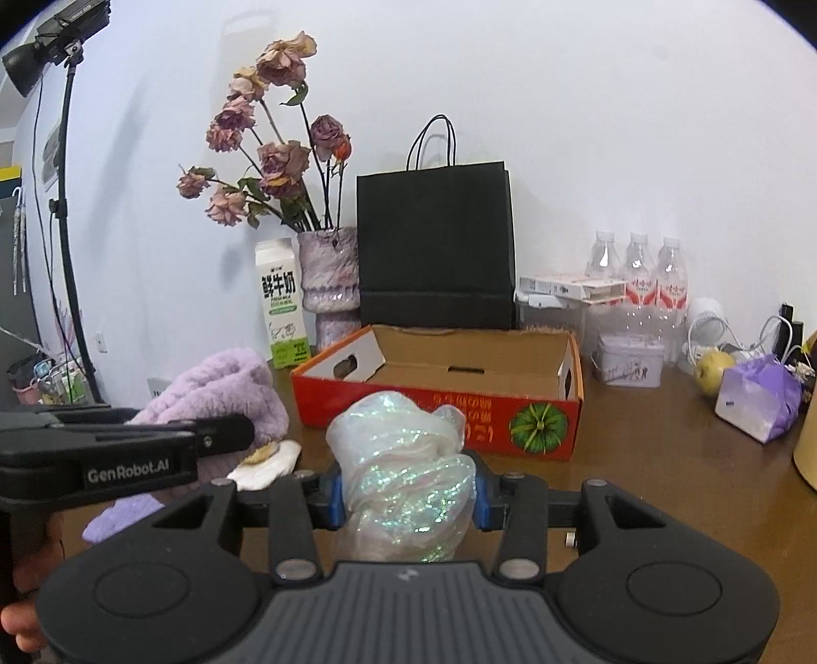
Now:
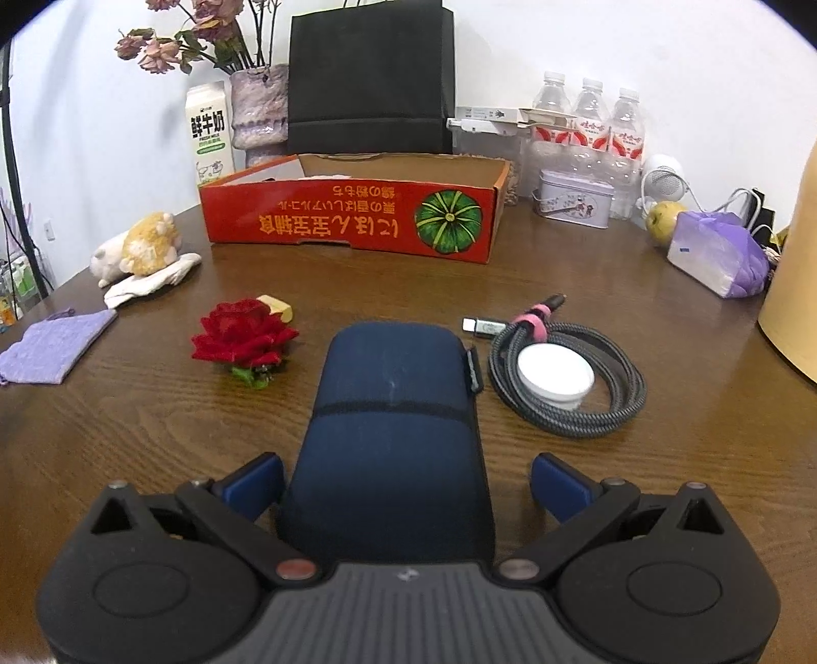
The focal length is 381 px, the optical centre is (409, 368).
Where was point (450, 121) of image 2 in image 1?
[516, 295]
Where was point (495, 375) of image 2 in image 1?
hidden
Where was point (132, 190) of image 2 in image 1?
[192, 325]
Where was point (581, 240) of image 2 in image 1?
[641, 410]
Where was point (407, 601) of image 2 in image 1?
on the gripper
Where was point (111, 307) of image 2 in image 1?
hidden
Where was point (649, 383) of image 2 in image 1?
hidden
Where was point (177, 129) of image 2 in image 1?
[240, 273]
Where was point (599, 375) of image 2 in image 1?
hidden
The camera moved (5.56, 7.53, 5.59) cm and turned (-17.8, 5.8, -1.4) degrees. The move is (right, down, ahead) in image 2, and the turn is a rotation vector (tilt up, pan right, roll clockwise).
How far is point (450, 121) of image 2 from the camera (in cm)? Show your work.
Same point in image 1: (516, 295)
Lens distortion: too large to triangulate
Depth by eye ≈ 44.7 cm
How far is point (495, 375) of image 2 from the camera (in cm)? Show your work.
Same point in image 1: hidden, so can't triangulate
Depth by eye ≈ 19.0 cm
